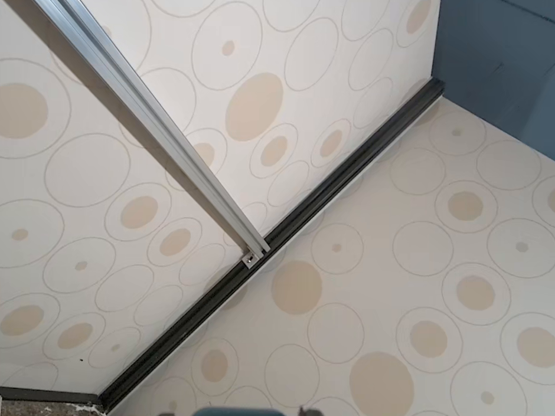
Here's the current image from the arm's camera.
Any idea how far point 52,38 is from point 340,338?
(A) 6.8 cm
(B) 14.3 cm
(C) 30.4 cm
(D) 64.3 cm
(D)

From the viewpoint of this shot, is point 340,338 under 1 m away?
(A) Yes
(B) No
(A)

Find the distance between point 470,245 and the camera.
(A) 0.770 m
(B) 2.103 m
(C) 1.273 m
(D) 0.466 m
(A)

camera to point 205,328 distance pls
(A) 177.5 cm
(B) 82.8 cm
(B)

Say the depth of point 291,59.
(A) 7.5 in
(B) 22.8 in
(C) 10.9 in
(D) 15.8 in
(B)

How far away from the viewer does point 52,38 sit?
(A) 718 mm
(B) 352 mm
(B)

